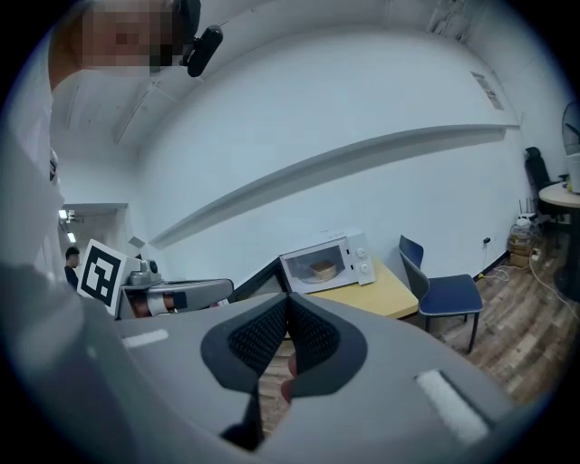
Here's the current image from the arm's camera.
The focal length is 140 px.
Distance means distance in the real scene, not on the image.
The spot at pixel column 306, row 201 and the spot at pixel column 248, row 260 are 74.2 cm apart.
Depth-wise, the spot at pixel column 306, row 201 exceeds the spot at pixel column 319, row 306 by 95.7 cm.
In this image, the depth of the spot at pixel column 182, row 246 is roughly 148.0 cm.
The spot at pixel column 278, row 119 and the spot at pixel column 319, row 306 are 118.6 cm apart.
Along the camera's viewing axis, the spot at pixel column 248, row 260 is 122.1 cm out.
The z-distance from the camera to the spot at pixel column 278, row 119 is 87.1 cm.
